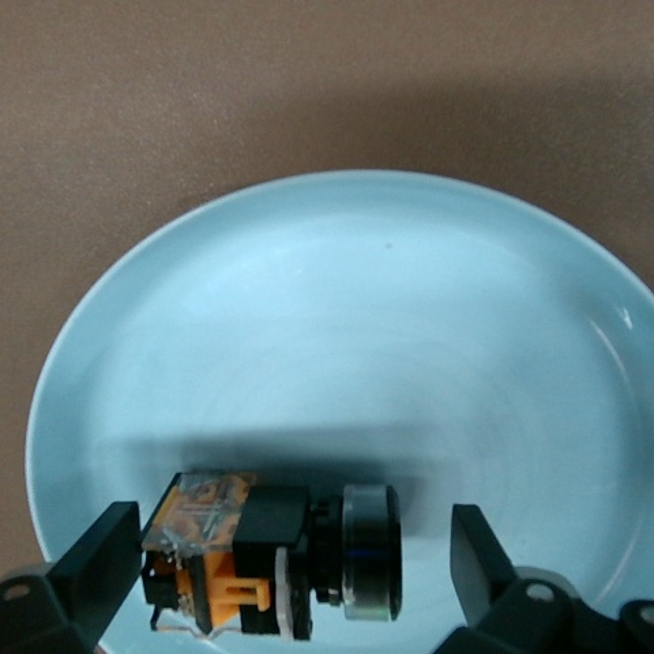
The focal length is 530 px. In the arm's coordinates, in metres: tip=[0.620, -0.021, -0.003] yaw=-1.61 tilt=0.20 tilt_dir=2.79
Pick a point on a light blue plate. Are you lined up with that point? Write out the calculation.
Light blue plate: at (433, 342)
Going straight down, the gripper lands at: (295, 532)
Error right in the image ~ 0.040 m
Error up in the image ~ 0.063 m
Image right, in the arm's axes = (cos(yaw), sin(yaw)) = (cos(-1.61), sin(-1.61)) = (-0.039, -0.999)
Image up, in the arm's axes = (-sin(yaw), cos(yaw)) = (0.999, -0.039)
Move = error right * image right + error up * image up = 0.040 * (-0.039, -0.999) + 0.063 * (0.999, -0.039) = (0.061, -0.042) m
Target = tip + move = (0.620, -0.021) + (0.061, -0.042) = (0.681, -0.063) m
Length of the move = sqrt(0.061**2 + (-0.042)**2) = 0.074 m
Lined up (within 0.02 m)? 0.074 >= 0.02, so no
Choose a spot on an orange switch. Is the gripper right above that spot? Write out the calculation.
Orange switch: at (263, 553)
Going straight down, the gripper lands at: (295, 532)
Error right in the image ~ -0.003 m
Error up in the image ~ 0.018 m, after correcting for the viewing angle (in raw pixels, the point is below the landing spot)
Image right, in the arm's axes = (cos(yaw), sin(yaw)) = (cos(-1.61), sin(-1.61)) = (-0.039, -0.999)
Image up, in the arm's axes = (-sin(yaw), cos(yaw)) = (0.999, -0.039)
Move = error right * image right + error up * image up = -0.003 * (-0.039, -0.999) + 0.018 * (0.999, -0.039) = (0.018, 0.002) m
Target = tip + move = (0.620, -0.021) + (0.018, 0.002) = (0.638, -0.019) m
Length of the move = sqrt(0.018**2 + 0.002**2) = 0.018 m
Lined up (within 0.02 m)? 0.018 < 0.02, so yes
